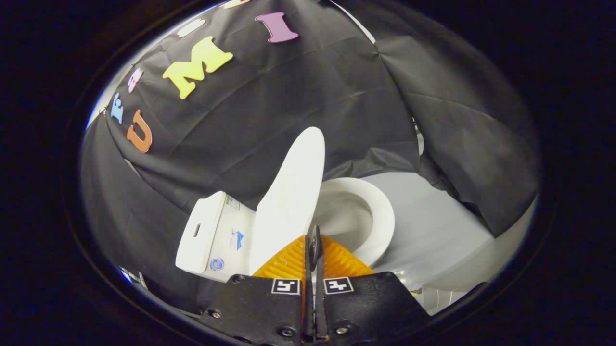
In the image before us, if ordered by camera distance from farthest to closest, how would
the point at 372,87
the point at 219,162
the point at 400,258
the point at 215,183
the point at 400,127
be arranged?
the point at 215,183, the point at 219,162, the point at 400,127, the point at 372,87, the point at 400,258

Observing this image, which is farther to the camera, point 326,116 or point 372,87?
point 326,116

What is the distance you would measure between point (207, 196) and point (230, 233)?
38.70 inches

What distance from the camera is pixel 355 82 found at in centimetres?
66.4

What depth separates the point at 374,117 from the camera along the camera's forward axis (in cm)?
78.7

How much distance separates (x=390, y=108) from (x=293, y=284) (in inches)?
36.58

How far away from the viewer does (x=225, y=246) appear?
0.38 m

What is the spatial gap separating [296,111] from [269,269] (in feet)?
2.85

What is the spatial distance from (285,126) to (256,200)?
0.80 meters

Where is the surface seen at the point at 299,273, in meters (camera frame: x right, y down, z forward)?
(-0.008, 0.074, 0.082)

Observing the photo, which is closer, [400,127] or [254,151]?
[400,127]

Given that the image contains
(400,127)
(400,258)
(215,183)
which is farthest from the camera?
(215,183)

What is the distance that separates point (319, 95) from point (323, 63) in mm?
224

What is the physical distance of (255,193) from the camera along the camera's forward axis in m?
1.23

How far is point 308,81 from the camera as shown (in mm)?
673

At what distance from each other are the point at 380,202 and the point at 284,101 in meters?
0.73

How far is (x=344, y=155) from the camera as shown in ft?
3.40

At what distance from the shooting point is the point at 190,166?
90.2cm

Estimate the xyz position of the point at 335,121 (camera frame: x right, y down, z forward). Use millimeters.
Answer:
(136, -367, 868)

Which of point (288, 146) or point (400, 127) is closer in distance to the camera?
point (400, 127)

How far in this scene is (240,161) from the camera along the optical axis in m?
0.98

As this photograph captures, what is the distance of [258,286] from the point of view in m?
0.06

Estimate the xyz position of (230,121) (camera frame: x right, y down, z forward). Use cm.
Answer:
(-47.5, -35.6, 75.6)
